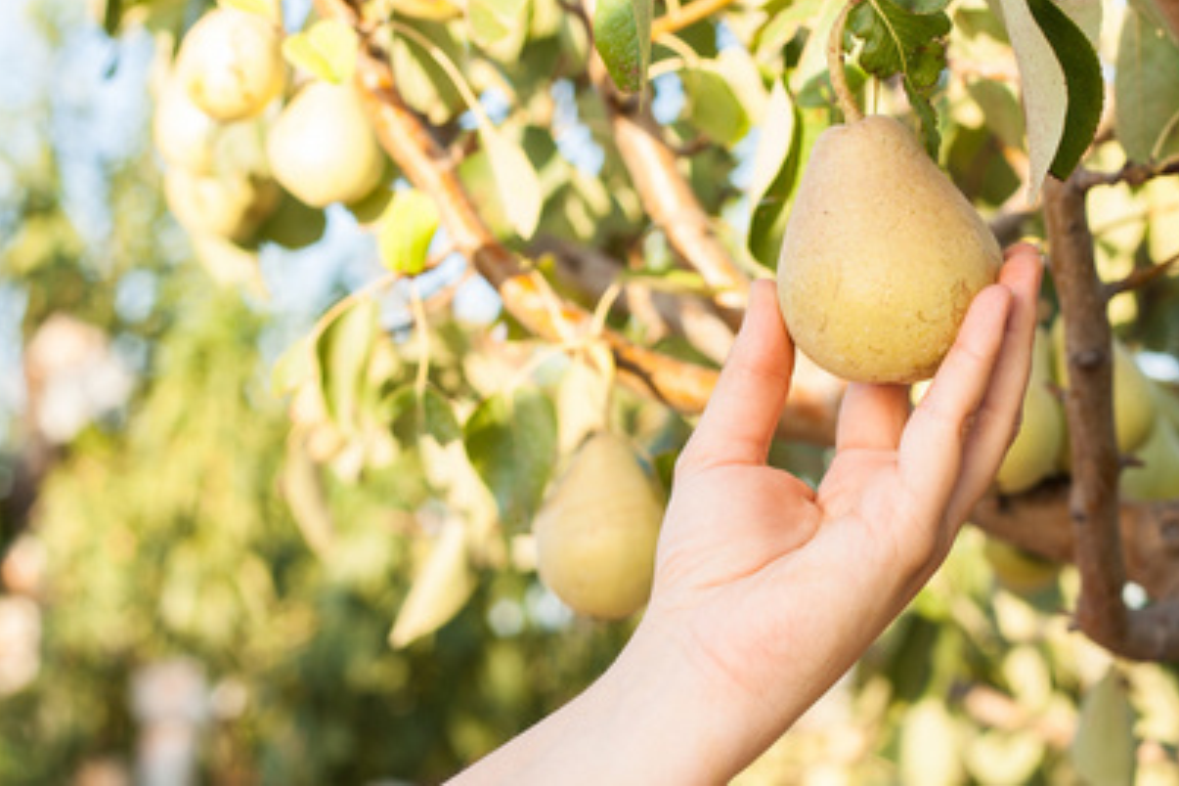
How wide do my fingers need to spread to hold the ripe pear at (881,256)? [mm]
69
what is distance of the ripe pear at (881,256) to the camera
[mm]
699
